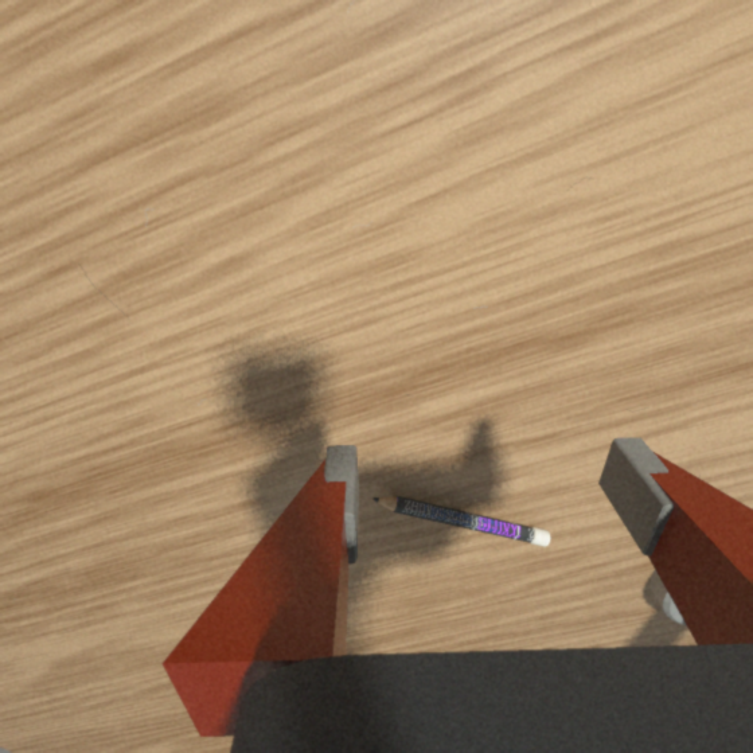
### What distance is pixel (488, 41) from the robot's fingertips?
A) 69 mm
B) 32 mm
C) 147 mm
C

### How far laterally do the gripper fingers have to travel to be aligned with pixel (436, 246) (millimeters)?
Left by 6 mm.

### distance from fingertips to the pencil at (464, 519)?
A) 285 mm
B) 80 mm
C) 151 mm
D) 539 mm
C

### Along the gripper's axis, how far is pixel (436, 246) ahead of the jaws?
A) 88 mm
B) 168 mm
A

